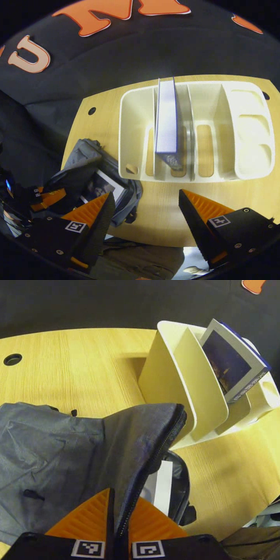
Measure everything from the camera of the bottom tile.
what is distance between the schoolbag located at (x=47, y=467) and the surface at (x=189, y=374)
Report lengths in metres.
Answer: about 0.353 m
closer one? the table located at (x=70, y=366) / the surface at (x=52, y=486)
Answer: the surface at (x=52, y=486)
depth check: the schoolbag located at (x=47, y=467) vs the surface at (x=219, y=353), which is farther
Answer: the surface at (x=219, y=353)
